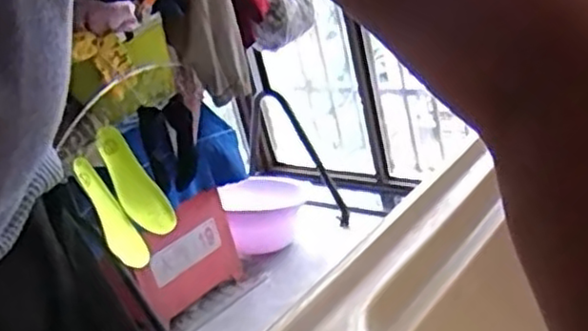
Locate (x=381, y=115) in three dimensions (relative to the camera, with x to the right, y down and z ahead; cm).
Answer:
(30.2, -17.1, 237.0)

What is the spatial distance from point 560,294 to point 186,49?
136.2 cm

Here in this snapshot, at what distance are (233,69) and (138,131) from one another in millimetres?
278

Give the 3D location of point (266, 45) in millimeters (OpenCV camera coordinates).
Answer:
(-75, -329, 1899)

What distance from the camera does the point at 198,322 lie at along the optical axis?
74.08 inches

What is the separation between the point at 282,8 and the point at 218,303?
82.6 centimetres

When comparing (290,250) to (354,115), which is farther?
(354,115)

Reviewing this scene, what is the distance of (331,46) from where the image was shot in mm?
2400

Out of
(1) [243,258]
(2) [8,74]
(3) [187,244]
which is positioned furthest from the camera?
(1) [243,258]

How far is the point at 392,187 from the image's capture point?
7.505 ft

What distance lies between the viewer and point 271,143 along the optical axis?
101.76 inches

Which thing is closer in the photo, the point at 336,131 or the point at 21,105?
the point at 21,105

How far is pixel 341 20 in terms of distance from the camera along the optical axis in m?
2.31

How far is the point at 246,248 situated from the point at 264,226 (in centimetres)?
9.7

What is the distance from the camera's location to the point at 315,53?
2.45 meters

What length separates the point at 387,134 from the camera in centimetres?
237.0

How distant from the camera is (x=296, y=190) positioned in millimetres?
2258

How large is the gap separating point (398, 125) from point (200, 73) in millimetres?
932

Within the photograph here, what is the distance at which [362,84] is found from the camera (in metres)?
2.22

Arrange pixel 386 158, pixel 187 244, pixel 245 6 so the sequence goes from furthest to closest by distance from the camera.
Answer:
pixel 386 158
pixel 187 244
pixel 245 6

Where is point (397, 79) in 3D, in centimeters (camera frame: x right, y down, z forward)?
(34.0, -28.1, 224.5)

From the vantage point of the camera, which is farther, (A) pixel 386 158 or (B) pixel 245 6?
(A) pixel 386 158

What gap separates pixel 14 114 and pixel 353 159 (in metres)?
2.19
